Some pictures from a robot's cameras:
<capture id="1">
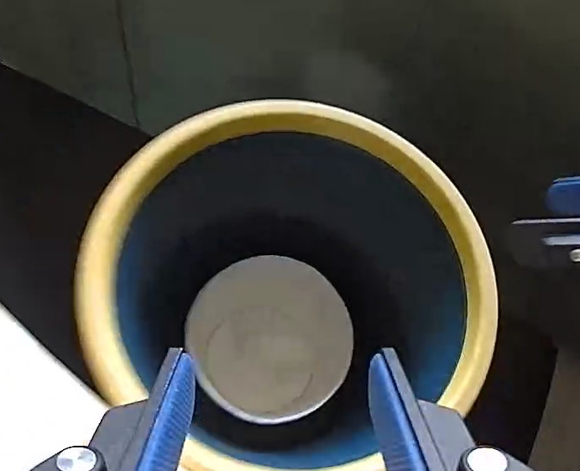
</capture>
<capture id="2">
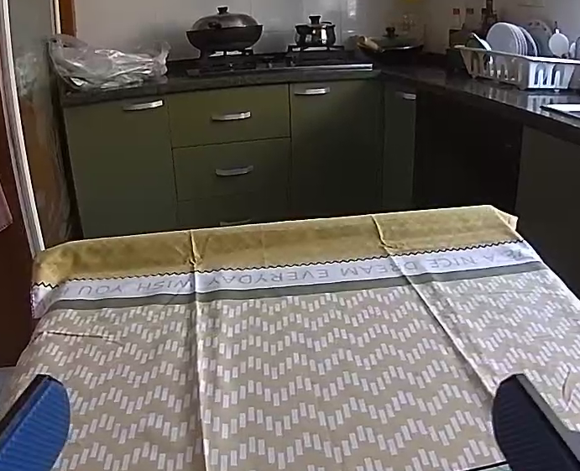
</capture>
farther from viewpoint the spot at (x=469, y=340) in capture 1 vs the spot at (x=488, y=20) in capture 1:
The spot at (x=488, y=20) in capture 1
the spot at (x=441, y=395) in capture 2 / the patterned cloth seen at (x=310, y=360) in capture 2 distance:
5 inches
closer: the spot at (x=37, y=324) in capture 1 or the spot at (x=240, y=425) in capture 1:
The spot at (x=240, y=425) in capture 1
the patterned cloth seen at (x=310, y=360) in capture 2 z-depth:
18 inches
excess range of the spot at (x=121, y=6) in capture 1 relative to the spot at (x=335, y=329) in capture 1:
11 inches
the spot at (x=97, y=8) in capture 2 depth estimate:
82 inches
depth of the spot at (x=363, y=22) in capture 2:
95 inches
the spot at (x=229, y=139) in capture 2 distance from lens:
77 inches
